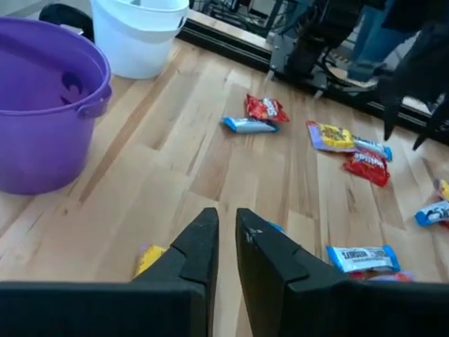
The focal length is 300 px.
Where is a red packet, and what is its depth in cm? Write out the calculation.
Position in the image: (265, 109)
Opposite edges: (245, 105), (284, 112)
Span in pixels = √((284 - 245)² + (112 - 105)²) = 40 px
True span ≈ 6.5 cm
Distance = focal length × true span / span in pixels = 300 × 6.5 / 40 = 48.8 cm
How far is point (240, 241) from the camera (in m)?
0.09
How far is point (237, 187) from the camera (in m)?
0.38
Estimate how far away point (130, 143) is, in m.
0.39
